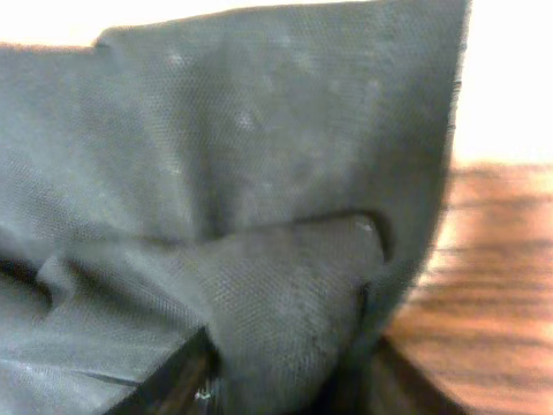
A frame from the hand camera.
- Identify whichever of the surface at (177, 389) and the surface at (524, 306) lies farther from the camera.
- The surface at (524, 306).
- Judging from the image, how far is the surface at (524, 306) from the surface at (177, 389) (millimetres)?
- Approx. 76 millimetres.
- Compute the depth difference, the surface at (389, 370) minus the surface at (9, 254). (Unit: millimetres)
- Approx. -69 millimetres.
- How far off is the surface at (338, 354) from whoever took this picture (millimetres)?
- Approx. 80 millimetres.
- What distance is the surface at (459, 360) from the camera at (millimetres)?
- Approx. 88 millimetres.
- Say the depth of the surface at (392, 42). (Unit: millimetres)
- Approx. 83 millimetres.
